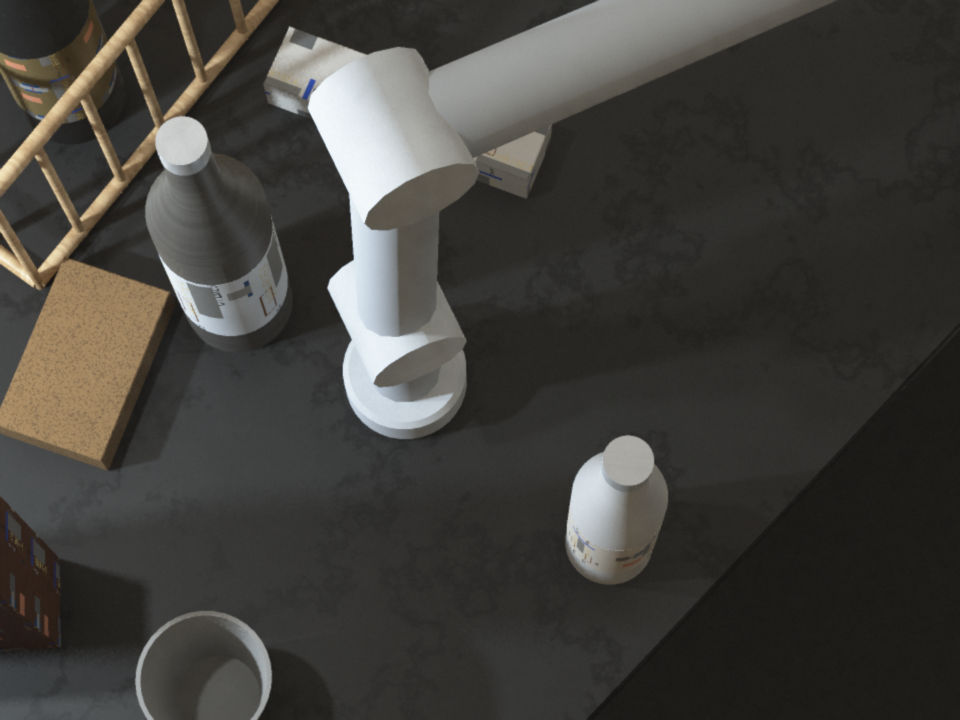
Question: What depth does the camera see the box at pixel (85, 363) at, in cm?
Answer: 154 centimeters

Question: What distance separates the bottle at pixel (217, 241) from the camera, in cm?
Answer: 138 centimeters

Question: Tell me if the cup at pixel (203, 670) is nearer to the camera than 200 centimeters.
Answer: yes

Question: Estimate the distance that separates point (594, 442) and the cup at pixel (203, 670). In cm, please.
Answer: 31 centimeters

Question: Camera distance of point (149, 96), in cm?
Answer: 154 centimeters

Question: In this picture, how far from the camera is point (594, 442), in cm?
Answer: 155 centimeters

